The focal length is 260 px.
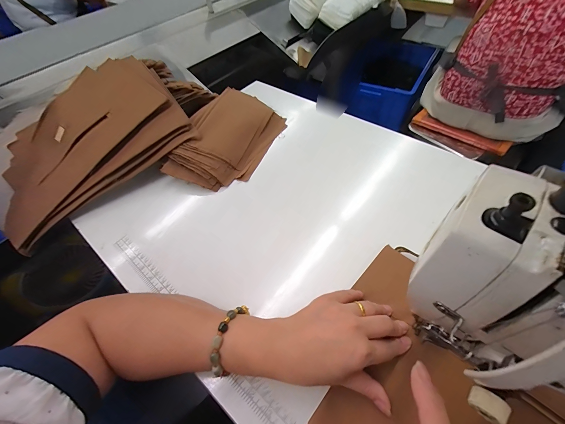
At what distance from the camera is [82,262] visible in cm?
66.8

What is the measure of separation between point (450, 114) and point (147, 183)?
974mm

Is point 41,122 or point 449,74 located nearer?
point 41,122

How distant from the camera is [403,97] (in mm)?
1116

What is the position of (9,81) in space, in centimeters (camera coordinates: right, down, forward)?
(-65.6, -31.2, 62.2)

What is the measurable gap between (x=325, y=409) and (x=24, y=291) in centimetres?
73.3

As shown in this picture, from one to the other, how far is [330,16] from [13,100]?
37.15 inches

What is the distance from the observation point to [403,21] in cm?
107.4

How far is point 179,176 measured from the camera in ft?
1.516

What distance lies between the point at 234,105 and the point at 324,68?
88.9 cm

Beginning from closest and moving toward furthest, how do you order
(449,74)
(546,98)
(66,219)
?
(66,219) < (546,98) < (449,74)

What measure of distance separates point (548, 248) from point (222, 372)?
0.278 m

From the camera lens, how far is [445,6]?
1020mm

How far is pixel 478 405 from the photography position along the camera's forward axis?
0.545 feet

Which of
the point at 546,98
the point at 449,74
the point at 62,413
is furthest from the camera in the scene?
the point at 449,74

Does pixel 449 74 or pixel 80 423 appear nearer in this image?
pixel 80 423

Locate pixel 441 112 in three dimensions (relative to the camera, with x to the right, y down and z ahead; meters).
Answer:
(0.560, -0.351, 0.912)

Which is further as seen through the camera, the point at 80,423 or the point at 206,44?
the point at 206,44

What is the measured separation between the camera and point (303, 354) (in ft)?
0.793

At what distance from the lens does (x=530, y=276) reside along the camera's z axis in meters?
0.126

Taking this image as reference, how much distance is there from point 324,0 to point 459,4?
509 millimetres

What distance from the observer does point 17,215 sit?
19.23 inches

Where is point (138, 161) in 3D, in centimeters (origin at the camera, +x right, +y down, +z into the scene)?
(-25.5, -9.0, 45.9)
